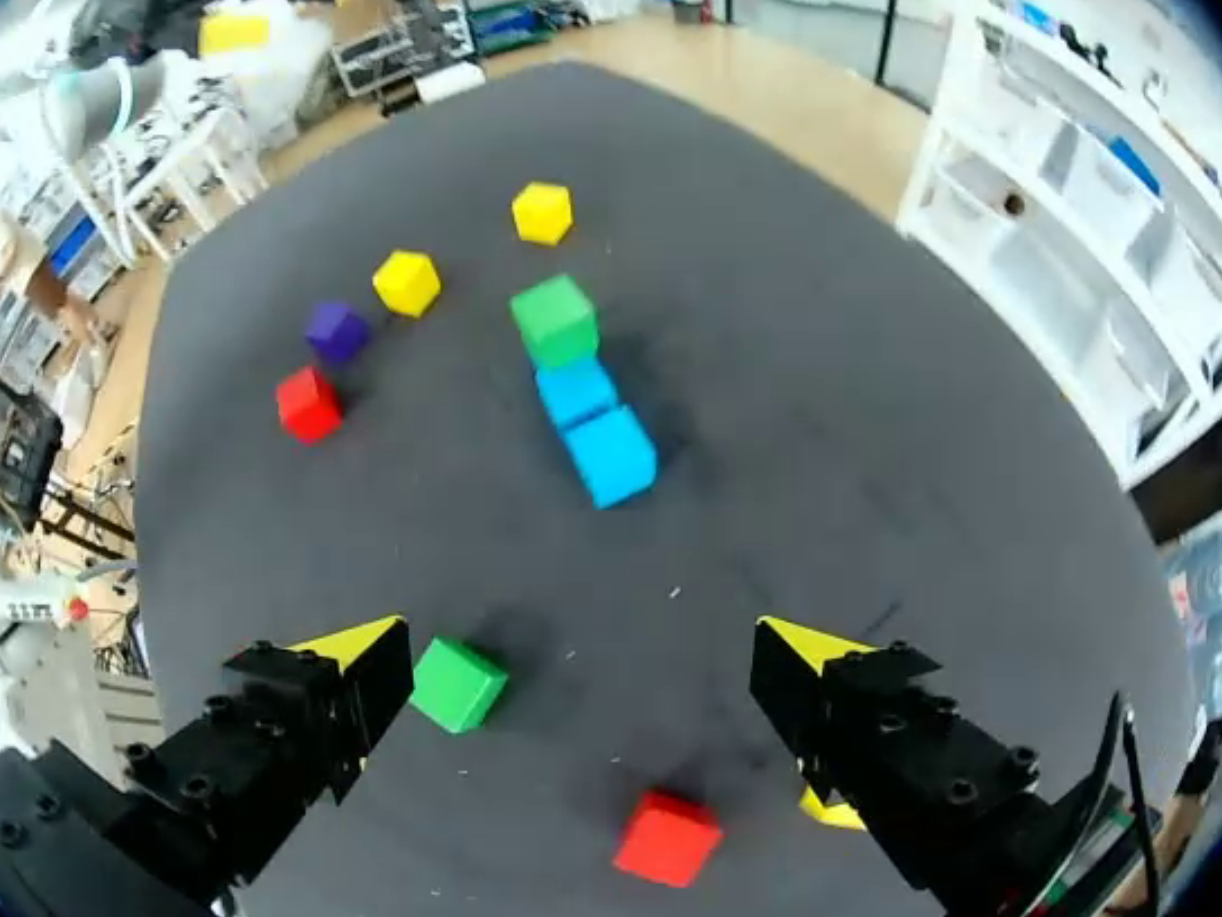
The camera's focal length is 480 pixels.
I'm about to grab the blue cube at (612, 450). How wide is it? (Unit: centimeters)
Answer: 3.3 centimeters or so.
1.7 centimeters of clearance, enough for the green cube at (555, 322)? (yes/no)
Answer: no
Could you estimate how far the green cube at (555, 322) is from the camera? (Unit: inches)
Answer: Approximately 8.1 inches.
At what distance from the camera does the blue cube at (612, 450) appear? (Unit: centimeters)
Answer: 20.8 centimeters or so.
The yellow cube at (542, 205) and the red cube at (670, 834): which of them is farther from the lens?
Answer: The yellow cube, it's more distant.
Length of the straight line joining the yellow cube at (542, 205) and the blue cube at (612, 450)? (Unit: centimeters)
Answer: Estimated: 20.1 centimeters.
